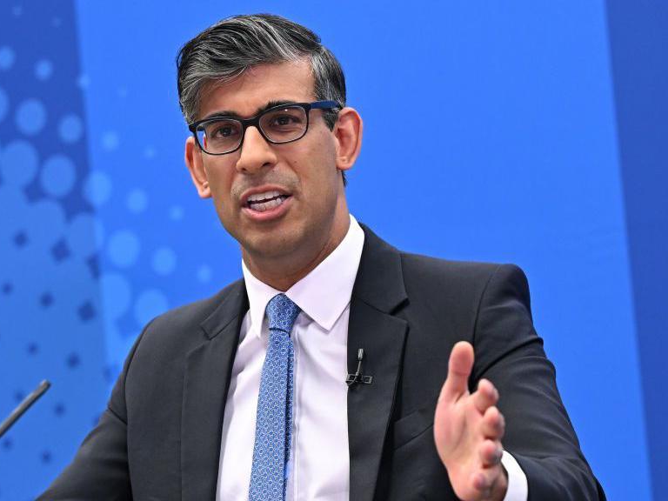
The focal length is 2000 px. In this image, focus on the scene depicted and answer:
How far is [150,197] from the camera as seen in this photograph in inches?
236

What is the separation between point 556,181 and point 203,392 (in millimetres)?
1600

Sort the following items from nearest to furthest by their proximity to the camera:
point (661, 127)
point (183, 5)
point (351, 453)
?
point (351, 453) → point (661, 127) → point (183, 5)

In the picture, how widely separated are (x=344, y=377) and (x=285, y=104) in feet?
1.75

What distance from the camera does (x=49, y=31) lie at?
6.26 m

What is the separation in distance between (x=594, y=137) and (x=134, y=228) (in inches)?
61.7

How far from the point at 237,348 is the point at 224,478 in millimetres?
362

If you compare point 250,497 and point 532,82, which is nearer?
point 250,497

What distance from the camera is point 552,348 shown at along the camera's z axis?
17.2 ft

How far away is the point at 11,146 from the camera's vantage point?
20.9 ft

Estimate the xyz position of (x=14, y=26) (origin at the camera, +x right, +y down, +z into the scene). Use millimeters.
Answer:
(-1011, -708, 6333)

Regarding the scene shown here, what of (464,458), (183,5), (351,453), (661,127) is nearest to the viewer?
(464,458)

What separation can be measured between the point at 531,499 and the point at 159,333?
1544 mm

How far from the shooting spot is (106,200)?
20.0ft

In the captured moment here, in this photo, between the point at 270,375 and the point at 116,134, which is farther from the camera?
the point at 116,134

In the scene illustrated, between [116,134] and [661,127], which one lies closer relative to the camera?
[661,127]

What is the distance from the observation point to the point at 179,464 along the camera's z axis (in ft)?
12.6

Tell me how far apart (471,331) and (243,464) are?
0.50 m

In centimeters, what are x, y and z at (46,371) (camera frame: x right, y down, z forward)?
(-90, 38, 624)

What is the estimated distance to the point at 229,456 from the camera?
3.79 meters

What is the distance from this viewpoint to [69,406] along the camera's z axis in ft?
20.3

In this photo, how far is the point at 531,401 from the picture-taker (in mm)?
3379

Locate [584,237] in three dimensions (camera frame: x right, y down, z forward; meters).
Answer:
(0.65, -0.03, 5.18)
